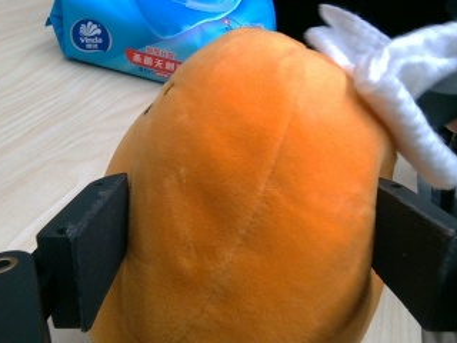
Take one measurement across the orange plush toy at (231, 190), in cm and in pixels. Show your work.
True size: about 6.6 cm
Edges: (129, 181), (374, 203)
Apparent size = sqrt((374 - 129)^2 + (203 - 181)^2) = 246 px
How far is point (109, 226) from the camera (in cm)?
7.8
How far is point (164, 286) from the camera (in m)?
0.075
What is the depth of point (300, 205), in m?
0.072
